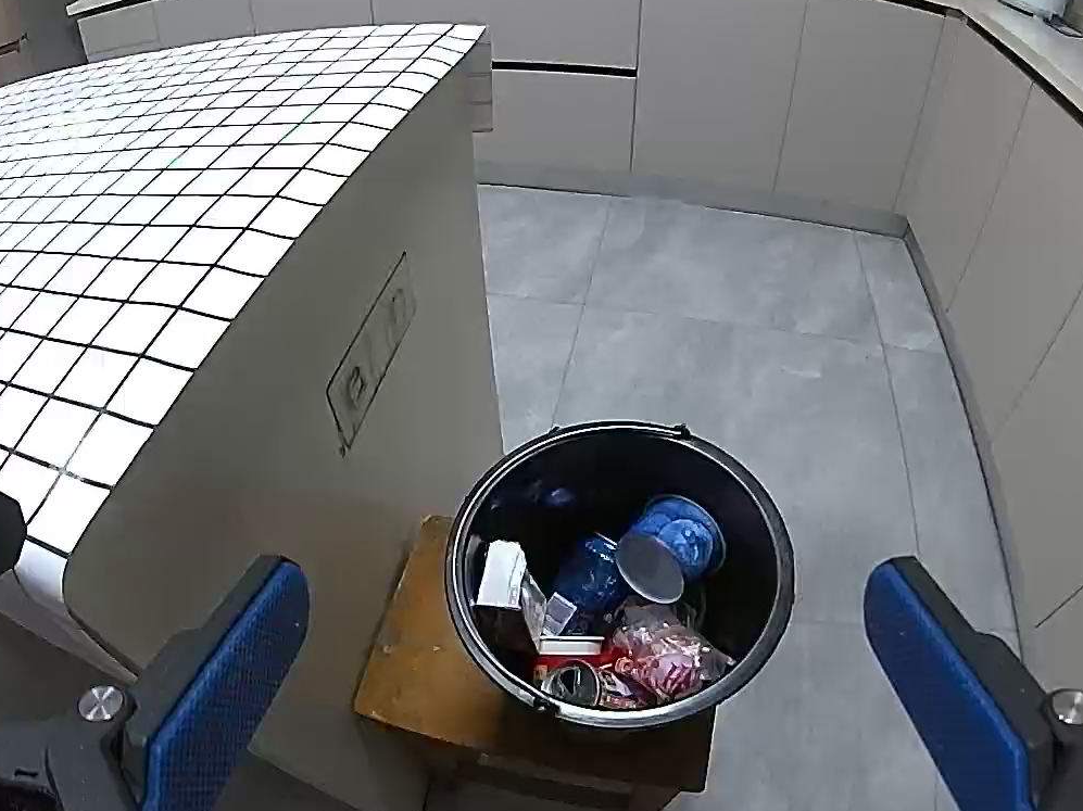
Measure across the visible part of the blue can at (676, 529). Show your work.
Physical size ≈ 7.6 cm
Opposite edges: (647, 506), (719, 565)
Size in pixels = √((719 − 647)² + (565 − 506)²) = 93 px
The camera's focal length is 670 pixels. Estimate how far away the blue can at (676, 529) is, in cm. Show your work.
Distance from the camera = focal length × physical size ÷ size in pixels = 670 × 7.6 ÷ 93 = 54.8 cm
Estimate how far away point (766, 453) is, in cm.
134.6
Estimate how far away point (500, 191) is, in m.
2.051
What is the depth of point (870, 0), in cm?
141.9
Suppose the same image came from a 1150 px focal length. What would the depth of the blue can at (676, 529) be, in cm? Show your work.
Distance from the camera = focal length × physical size ÷ size in pixels = 1150 × 7.6 ÷ 93 = 94.0 cm
